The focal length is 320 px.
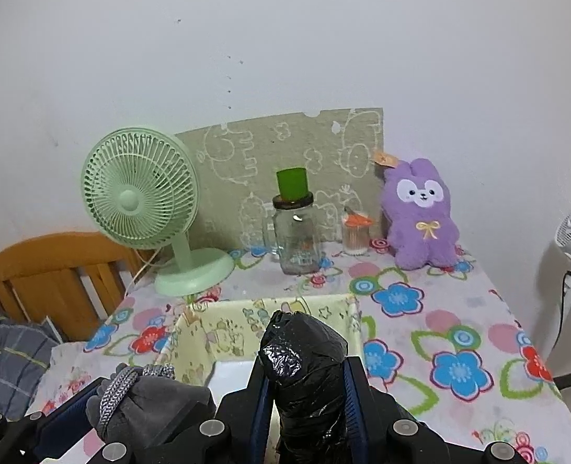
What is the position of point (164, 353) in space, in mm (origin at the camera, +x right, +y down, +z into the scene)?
(-123, 116, 288)

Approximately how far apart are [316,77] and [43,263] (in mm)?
912

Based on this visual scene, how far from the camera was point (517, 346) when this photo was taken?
0.326m

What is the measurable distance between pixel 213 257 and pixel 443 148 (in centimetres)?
53.6

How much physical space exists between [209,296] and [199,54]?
49.2 centimetres

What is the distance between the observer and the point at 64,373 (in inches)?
20.24

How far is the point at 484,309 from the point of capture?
1.340ft

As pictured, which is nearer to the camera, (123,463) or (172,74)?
(123,463)

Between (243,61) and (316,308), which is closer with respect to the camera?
(316,308)

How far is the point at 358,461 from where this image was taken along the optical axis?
6.3 centimetres

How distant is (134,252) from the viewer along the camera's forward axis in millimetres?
725

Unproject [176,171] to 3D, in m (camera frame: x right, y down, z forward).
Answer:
(-0.167, -0.097, 0.471)

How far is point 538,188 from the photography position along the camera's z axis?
1.945 ft

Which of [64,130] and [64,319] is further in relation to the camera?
[64,319]

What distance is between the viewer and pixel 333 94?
595mm

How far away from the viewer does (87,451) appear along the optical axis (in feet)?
0.883

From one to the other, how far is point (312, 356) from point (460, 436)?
0.268m
